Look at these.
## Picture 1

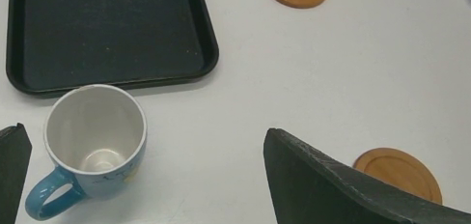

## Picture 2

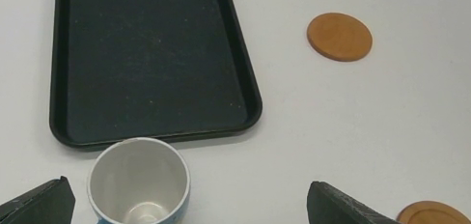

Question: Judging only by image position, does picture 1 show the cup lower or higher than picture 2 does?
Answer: higher

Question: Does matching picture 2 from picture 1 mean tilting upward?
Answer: yes

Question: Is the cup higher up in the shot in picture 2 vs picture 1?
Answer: no

